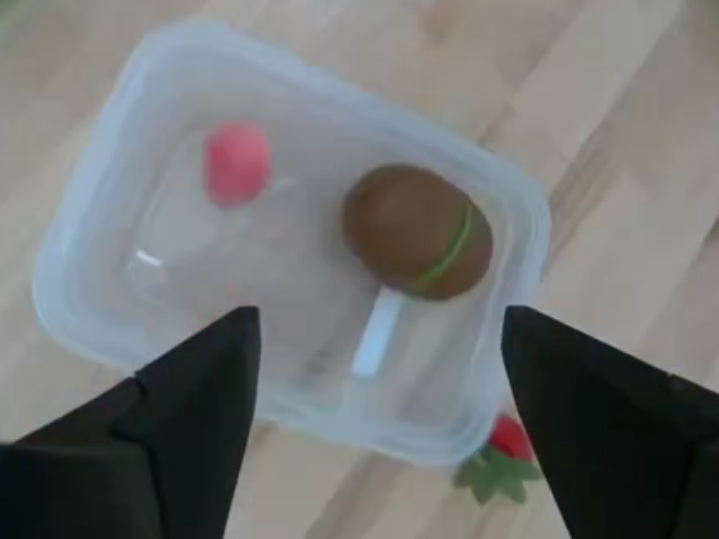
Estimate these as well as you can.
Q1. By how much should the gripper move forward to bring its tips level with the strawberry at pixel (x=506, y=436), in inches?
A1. Approx. 4.1 inches.

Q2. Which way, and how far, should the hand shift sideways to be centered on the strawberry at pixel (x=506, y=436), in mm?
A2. Just about 65 millimeters right.

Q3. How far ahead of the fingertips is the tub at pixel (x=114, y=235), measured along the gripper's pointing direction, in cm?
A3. Estimated 11.7 centimeters.

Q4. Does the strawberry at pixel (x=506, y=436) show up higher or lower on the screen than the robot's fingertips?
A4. The strawberry at pixel (x=506, y=436) is lower in the photo.

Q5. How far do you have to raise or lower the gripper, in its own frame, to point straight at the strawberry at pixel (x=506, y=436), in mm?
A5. Move the gripper 110 millimeters down.

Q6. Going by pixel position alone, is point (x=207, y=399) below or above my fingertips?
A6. Point (x=207, y=399) appears below the fingertips in the photo.

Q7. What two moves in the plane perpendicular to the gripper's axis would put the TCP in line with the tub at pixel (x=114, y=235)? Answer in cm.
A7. The gripper should go 10.3 centimeters left and 2.0 centimeters down.

